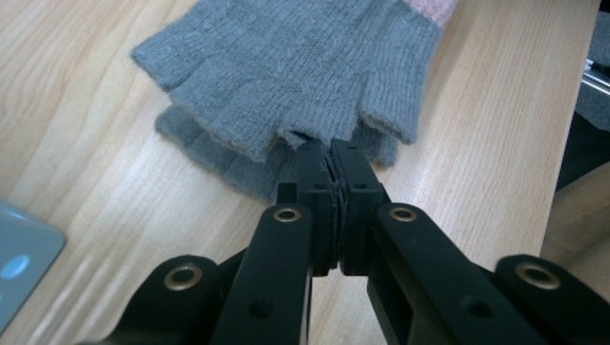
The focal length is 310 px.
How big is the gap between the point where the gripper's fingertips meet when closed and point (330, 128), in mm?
30

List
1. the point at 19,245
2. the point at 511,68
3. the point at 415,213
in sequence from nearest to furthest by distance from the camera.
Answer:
1. the point at 415,213
2. the point at 19,245
3. the point at 511,68

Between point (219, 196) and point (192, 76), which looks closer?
point (192, 76)

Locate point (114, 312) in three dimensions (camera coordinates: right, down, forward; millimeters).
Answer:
(-81, 59, 131)

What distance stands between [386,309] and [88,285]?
0.13 meters

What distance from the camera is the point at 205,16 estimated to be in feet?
0.47

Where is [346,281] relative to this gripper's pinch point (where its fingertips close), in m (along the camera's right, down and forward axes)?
(0.009, 0.048, 0.031)

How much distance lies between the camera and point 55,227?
0.463ft

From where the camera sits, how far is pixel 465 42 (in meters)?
0.19

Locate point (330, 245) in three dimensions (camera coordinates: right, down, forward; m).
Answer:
(0.007, 0.020, 0.087)

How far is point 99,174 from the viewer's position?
0.492 feet

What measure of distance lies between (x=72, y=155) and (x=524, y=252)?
8.94 inches

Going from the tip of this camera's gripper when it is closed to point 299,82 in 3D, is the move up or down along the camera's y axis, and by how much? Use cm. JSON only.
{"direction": "up", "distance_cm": 4.2}

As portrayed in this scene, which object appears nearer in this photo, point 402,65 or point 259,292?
point 259,292

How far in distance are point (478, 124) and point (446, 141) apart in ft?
0.07

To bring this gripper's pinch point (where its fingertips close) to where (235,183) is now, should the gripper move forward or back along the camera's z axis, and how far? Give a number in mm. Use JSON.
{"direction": "forward", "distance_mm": 39}

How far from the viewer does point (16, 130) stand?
0.15 m

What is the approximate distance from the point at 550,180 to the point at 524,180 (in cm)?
1.4

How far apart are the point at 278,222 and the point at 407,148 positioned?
0.11 meters

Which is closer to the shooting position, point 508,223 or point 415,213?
point 415,213

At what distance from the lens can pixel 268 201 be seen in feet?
0.49

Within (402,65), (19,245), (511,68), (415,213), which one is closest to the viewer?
(415,213)

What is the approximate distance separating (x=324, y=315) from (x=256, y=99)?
0.10 meters

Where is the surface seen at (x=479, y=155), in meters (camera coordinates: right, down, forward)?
(0.094, -0.009, 0.167)

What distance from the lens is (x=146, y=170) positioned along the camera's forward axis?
0.15 m

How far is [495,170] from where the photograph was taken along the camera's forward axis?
165 mm

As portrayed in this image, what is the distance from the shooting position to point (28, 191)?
0.477 ft
